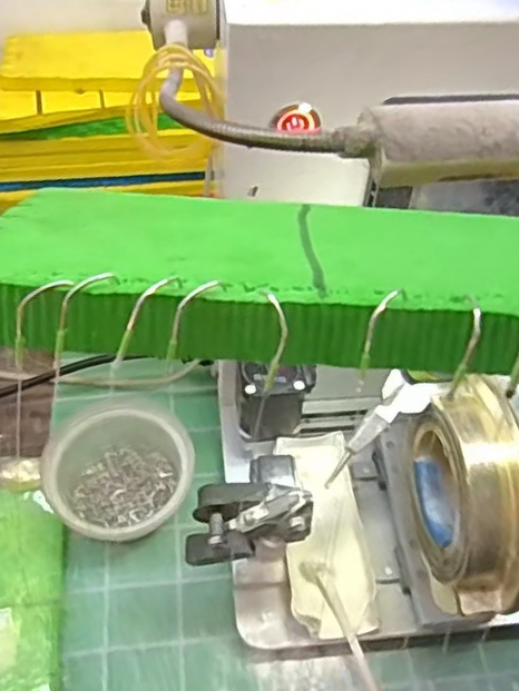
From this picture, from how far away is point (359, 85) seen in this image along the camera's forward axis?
29.2 cm

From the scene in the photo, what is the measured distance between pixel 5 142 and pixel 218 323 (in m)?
0.451

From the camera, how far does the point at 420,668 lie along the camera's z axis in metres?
0.451

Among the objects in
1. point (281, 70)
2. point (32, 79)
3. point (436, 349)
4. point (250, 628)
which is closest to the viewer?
point (436, 349)

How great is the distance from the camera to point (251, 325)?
4.40 inches

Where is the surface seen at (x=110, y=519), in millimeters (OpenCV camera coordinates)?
(-101, 117, 478)

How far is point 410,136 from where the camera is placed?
0.658 ft

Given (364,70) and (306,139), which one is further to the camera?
(364,70)

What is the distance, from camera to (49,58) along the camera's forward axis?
50.6 cm

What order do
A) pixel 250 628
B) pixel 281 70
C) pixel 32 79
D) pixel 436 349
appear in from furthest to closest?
pixel 32 79 → pixel 250 628 → pixel 281 70 → pixel 436 349

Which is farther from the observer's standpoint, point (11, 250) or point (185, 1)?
point (185, 1)

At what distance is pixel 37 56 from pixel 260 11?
0.303m

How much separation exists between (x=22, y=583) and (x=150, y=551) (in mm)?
84

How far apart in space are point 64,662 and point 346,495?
0.680ft

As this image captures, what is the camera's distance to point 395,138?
0.200 meters

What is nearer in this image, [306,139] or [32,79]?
[306,139]

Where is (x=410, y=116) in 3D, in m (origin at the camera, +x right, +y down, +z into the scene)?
(0.044, -0.067, 0.204)

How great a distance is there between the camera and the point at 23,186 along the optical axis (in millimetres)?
538

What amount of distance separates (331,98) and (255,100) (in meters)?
0.033

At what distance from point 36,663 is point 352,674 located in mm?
194

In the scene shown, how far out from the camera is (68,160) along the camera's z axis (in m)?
0.517

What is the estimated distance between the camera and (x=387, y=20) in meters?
0.272

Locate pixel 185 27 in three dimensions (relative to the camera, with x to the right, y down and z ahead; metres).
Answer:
(-0.033, -0.141, 0.305)
